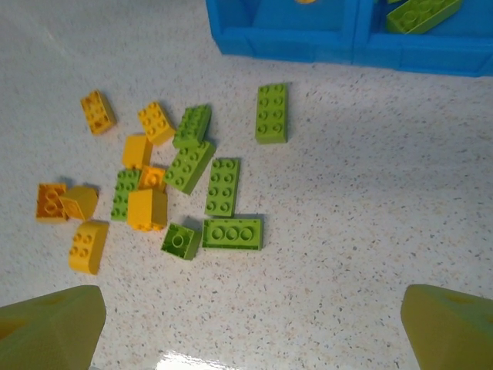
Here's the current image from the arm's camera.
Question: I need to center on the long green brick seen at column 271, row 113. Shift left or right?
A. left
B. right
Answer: B

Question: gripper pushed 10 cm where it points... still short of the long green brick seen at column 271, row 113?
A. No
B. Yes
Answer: B

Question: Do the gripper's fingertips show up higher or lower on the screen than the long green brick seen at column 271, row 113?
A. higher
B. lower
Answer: B

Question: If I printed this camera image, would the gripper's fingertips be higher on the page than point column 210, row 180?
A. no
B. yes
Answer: A

